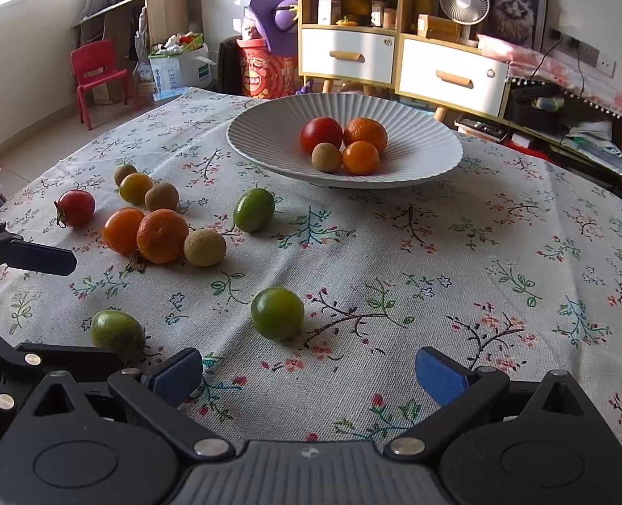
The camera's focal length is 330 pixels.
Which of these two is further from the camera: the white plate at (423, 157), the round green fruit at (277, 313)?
The white plate is more distant.
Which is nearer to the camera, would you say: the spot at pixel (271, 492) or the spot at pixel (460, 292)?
That would be the spot at pixel (271, 492).
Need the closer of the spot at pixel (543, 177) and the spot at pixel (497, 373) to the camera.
Closer: the spot at pixel (497, 373)
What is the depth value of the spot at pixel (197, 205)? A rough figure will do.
Somewhere near 26 cm.
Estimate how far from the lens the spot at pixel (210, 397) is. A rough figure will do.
14 cm or so.
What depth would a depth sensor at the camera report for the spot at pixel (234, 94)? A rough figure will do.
That's 138 cm.
